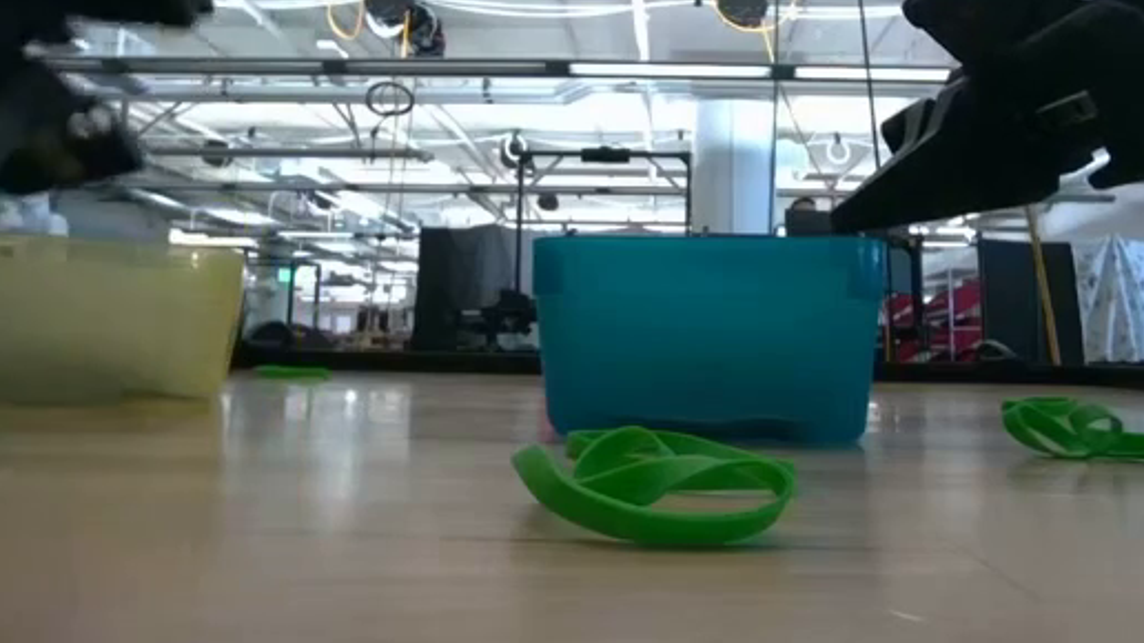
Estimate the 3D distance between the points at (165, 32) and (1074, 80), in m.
0.358
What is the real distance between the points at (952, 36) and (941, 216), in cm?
9.2
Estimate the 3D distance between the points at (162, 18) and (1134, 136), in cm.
35.3
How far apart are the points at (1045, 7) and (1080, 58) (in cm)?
7.6
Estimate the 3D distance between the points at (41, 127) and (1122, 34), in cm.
40.6
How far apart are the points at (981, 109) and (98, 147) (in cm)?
38.1
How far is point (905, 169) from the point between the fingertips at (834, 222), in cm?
3.8
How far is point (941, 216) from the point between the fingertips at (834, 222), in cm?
4.5
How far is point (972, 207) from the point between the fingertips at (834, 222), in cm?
5.7
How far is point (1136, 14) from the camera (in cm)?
23.5
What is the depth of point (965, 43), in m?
0.336
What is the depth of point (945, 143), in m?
0.308
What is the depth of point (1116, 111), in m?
0.235
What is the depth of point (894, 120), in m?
0.390
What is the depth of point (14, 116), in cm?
24.9
